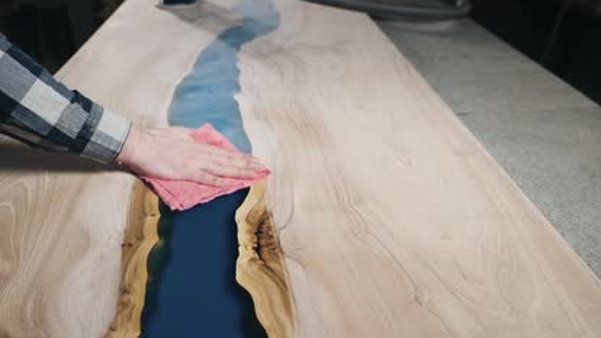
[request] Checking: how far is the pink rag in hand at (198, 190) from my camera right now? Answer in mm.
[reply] about 759 mm
